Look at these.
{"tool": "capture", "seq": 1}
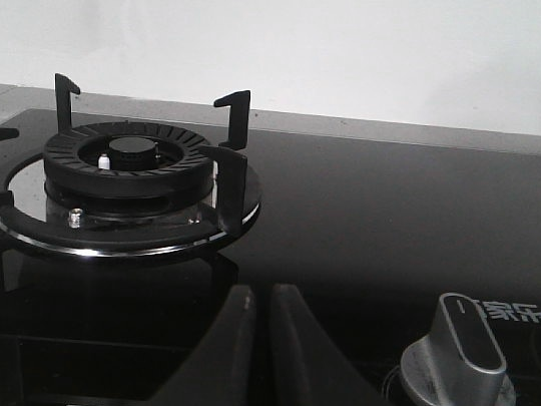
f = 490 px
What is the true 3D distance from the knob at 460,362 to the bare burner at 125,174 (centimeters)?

Around 20.0 cm

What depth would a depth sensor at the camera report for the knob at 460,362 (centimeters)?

Around 17.5 cm

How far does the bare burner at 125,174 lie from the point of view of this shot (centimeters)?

Around 28.7 cm

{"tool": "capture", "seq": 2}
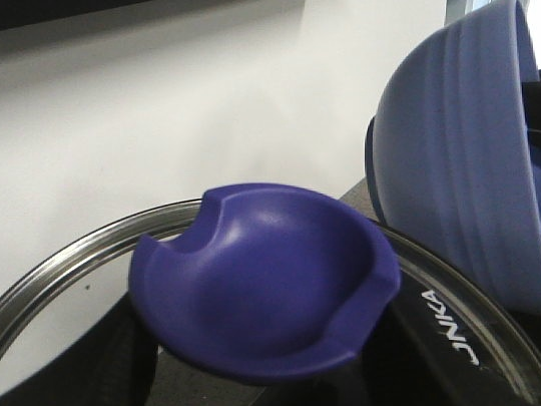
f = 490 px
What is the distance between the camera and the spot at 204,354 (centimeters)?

Around 8.9 cm

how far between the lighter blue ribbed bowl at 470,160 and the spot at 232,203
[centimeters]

Around 11.6 cm

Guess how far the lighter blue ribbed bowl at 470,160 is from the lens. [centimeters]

Around 19.6 cm

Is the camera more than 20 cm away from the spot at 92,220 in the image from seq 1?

Yes

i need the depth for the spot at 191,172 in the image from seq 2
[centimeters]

Around 41.4 cm

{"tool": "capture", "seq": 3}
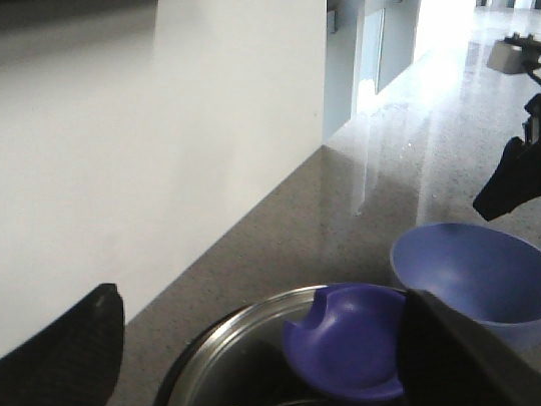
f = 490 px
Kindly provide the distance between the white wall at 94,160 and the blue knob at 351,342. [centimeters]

Around 26.6 cm

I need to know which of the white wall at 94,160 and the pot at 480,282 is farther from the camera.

The pot

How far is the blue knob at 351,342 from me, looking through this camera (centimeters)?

Around 21.7 cm

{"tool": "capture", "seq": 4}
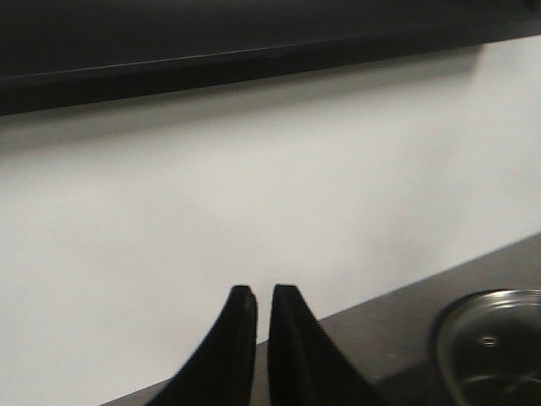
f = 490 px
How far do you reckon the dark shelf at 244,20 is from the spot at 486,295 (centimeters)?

Around 26.7 cm

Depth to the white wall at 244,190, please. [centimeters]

Around 44.8 cm

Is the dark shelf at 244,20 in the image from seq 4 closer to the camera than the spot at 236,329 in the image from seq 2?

No

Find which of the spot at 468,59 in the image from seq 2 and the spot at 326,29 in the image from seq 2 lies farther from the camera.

The spot at 326,29 in the image from seq 2

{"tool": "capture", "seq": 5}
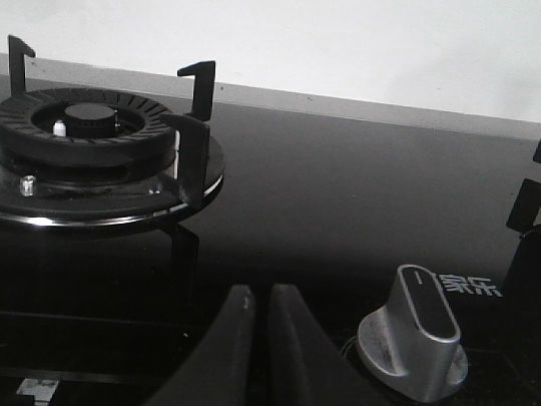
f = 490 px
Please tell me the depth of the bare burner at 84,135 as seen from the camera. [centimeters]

Around 30.1 cm

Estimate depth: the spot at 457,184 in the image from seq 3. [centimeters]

Around 71.6 cm

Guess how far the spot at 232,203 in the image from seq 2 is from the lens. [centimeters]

Around 12.2 cm

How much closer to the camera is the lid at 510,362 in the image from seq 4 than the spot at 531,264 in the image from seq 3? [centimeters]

11.1 cm

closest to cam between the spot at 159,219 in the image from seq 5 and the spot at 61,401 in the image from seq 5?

The spot at 61,401 in the image from seq 5

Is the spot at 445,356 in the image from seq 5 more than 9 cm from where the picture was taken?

Yes

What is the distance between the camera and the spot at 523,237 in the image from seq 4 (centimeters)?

Around 70.5 cm

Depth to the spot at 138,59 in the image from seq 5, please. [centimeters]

Around 55.6 cm

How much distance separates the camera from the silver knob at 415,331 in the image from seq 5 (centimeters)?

Around 17.5 cm

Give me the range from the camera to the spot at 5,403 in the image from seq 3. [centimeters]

Around 6.8 cm

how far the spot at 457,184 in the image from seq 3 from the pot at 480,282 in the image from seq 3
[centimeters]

Around 24.3 cm

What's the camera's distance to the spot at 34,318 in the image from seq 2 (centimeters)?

Around 16.8 cm

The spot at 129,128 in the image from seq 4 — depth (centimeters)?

Around 36.8 cm

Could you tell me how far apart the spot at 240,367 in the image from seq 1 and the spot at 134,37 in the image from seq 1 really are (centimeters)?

Around 53.9 cm

